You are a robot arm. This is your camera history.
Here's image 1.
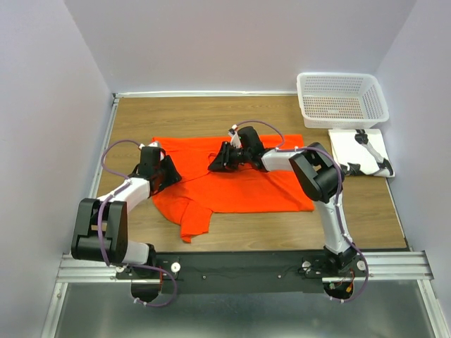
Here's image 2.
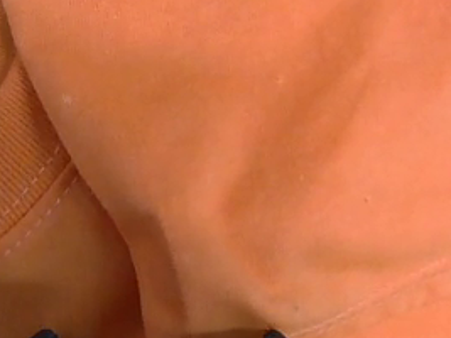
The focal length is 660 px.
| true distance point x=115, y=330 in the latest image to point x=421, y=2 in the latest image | 10.8 centimetres |
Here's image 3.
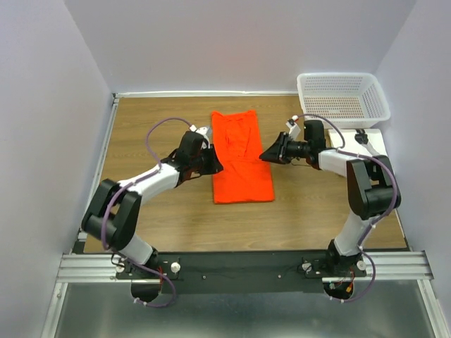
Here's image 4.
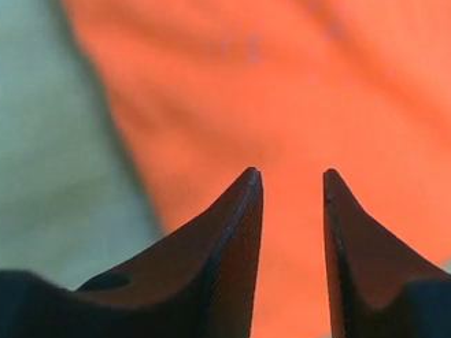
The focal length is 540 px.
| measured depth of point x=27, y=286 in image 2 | 13.8 centimetres |
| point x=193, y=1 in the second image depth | 14.7 centimetres |
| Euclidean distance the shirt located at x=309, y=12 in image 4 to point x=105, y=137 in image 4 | 9.3 centimetres |
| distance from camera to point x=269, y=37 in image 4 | 20.9 centimetres |
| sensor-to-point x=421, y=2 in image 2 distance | 17.0 centimetres |
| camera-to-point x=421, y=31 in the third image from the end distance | 17.0 centimetres |
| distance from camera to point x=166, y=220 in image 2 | 13.8 centimetres |
